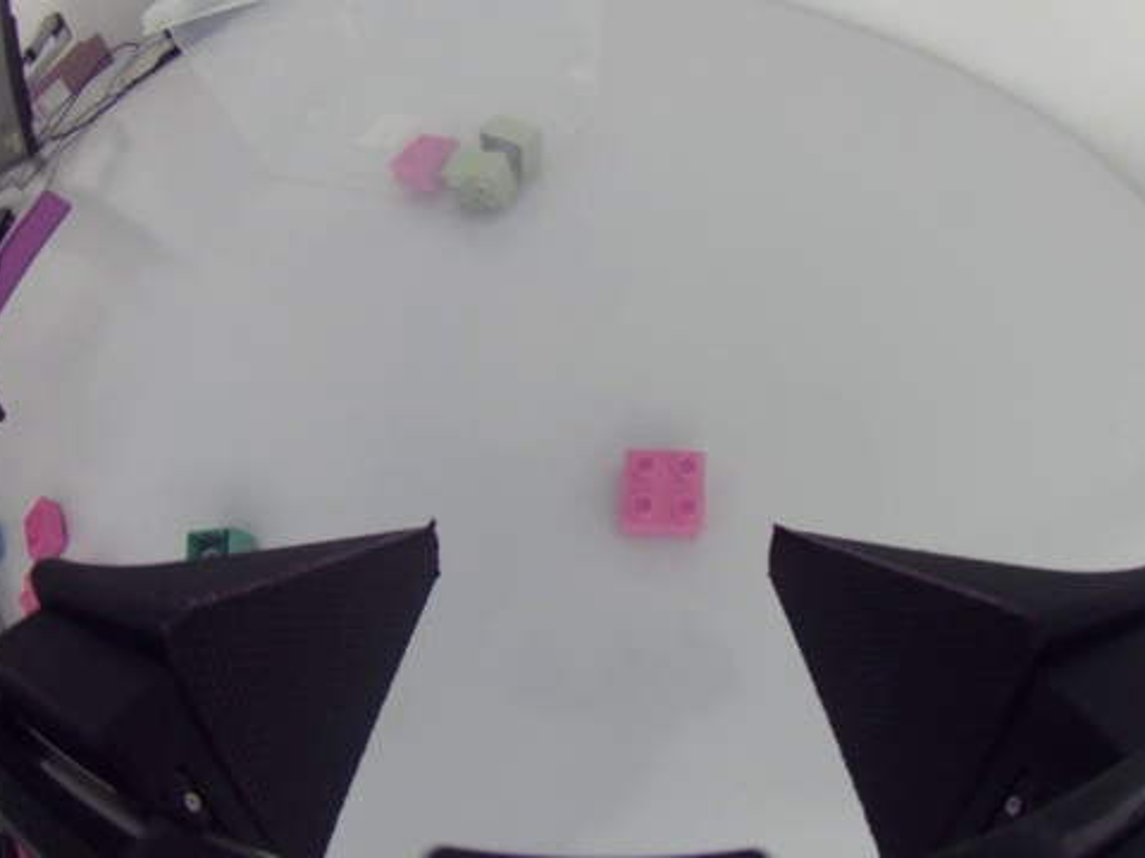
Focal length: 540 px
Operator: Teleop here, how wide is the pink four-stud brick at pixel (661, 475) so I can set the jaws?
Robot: about 30 mm
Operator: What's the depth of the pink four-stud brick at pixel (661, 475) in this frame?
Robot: about 205 mm
